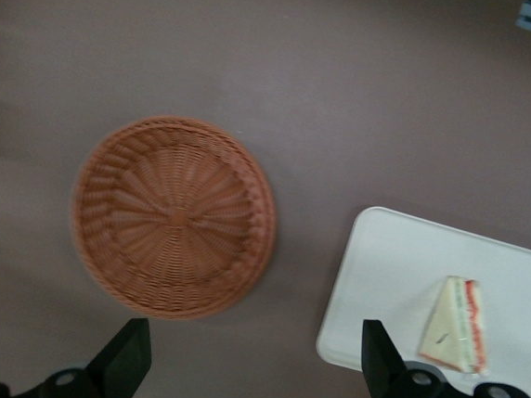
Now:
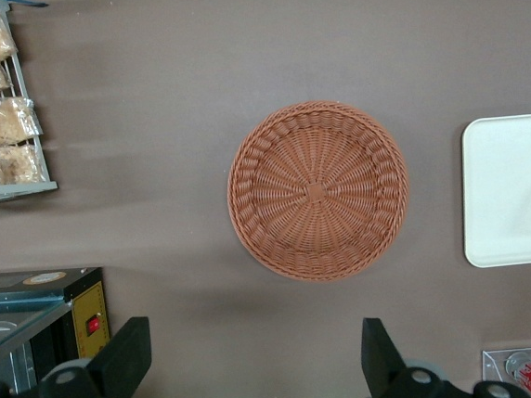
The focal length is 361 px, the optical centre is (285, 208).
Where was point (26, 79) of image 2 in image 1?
out of view
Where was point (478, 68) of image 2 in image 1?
[399, 153]
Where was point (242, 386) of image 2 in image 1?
hidden
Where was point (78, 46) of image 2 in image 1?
out of view
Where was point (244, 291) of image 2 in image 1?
[72, 292]
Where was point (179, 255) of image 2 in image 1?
[15, 228]
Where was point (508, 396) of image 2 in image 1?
on the gripper
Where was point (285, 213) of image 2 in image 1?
[140, 227]
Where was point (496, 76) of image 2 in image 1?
[414, 169]
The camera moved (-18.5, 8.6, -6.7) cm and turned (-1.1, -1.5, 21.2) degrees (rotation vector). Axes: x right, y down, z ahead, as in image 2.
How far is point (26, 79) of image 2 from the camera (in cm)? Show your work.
Same point in image 1: out of view, so can't triangulate
Depth: about 60.4 cm
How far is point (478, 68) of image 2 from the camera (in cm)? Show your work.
Same point in image 1: (399, 153)
Lens distortion: small
Corrected for the turn = (399, 153) rotated by (1.1, 1.5, -21.2) degrees = (380, 106)
Shift in x = 380 - 478 = -98 px
Pixels from centre = 380 - 285 = 95 px
Depth = (focal length * move right - pixels from centre * move ahead) / shift = (361 * (-18.5) - 95 * (-6.7)) / (-98) = (-6678.5 - (-636.5)) / (-98) = -6042 / (-98) = 61.7 cm
